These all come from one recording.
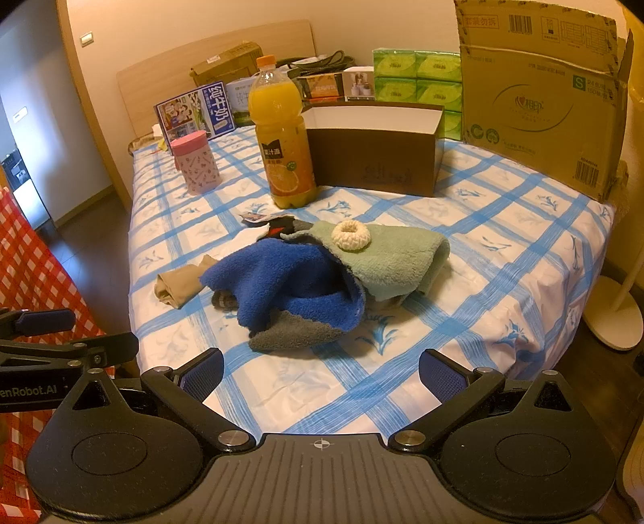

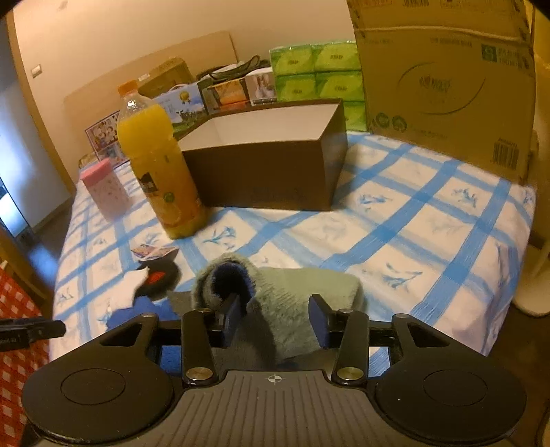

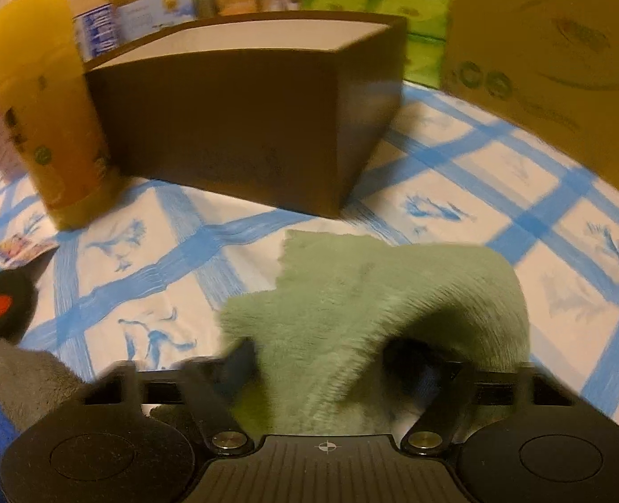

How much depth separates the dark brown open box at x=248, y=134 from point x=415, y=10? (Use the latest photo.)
173mm.
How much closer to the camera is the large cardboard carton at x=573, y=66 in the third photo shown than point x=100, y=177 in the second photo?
245mm.
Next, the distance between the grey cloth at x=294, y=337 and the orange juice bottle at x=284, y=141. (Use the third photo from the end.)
321mm.
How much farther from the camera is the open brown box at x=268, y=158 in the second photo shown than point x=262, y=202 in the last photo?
107mm.
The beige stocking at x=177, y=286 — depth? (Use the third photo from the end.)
387mm.
